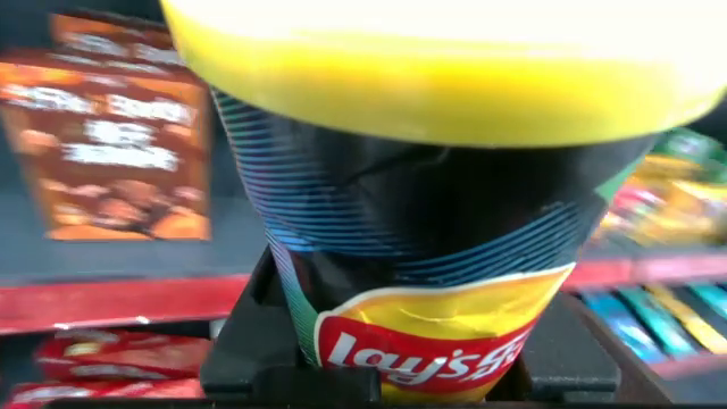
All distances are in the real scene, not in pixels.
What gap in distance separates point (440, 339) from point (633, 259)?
2.077ft

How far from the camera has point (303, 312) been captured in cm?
6.8

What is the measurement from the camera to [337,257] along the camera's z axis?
2.14 inches

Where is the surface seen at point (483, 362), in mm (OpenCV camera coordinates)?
(22, 28, 67)

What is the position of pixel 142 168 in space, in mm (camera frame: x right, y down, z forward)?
(-193, -31, 333)

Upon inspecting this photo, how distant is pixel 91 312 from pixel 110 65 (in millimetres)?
216

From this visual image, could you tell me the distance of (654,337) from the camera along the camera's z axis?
934mm

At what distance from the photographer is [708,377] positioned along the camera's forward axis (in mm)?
1246

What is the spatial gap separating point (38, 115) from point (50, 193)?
7.6 cm

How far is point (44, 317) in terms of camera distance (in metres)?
0.326

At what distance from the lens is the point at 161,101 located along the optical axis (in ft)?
0.995

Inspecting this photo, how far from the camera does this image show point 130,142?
316mm

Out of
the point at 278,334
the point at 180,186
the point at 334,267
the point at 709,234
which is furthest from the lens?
the point at 709,234

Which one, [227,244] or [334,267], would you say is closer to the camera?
[334,267]

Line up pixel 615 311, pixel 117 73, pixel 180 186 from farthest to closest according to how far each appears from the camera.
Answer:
pixel 615 311
pixel 180 186
pixel 117 73

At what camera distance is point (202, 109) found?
310 mm

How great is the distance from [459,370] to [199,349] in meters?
0.629

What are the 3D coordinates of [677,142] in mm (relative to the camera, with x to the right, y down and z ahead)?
(589, -114, 693)

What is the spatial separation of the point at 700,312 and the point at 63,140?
145.4cm

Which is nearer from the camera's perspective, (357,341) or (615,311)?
(357,341)

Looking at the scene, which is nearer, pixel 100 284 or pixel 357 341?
pixel 357 341

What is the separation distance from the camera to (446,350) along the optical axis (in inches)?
2.48

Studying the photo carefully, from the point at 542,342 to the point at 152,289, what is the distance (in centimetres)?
36.1
